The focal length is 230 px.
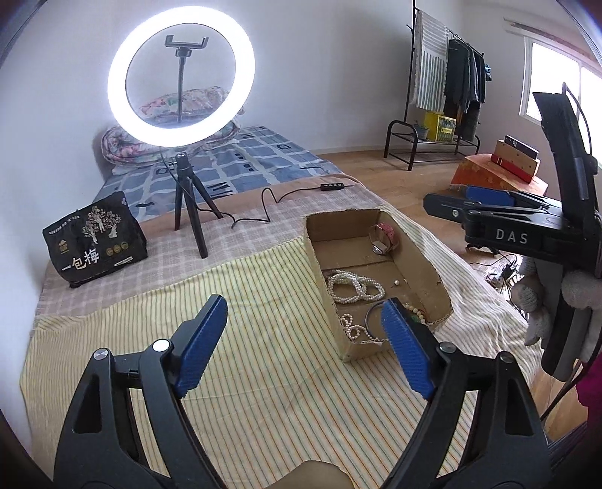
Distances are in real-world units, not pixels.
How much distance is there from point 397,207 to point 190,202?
1.125m

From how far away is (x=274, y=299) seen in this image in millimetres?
346

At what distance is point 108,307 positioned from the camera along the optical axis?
29.5 centimetres

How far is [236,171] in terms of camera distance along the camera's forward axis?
79.7 centimetres

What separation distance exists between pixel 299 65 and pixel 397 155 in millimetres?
1198

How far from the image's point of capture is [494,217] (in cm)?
9.5

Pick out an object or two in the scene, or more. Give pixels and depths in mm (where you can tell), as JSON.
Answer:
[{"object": "red-strapped watch", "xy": [384, 239], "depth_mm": 415}, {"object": "white pearl necklace", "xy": [356, 286]}, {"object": "shallow cardboard box", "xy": [327, 301], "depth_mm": 291}]

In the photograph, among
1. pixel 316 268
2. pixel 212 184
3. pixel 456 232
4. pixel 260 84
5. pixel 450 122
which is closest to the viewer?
pixel 316 268

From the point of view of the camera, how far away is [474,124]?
66.28 inches

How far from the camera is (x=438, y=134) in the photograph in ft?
5.691

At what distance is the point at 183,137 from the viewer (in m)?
0.338

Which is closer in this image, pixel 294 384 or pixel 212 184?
pixel 294 384

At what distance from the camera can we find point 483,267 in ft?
2.752

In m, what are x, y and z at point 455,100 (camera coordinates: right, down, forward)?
(1.435, -1.280, 1.529)

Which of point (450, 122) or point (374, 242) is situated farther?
point (450, 122)

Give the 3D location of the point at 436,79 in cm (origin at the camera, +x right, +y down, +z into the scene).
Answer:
(118.1, -138.2, 142.4)

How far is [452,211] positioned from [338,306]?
0.234m

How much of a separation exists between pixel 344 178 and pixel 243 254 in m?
0.438
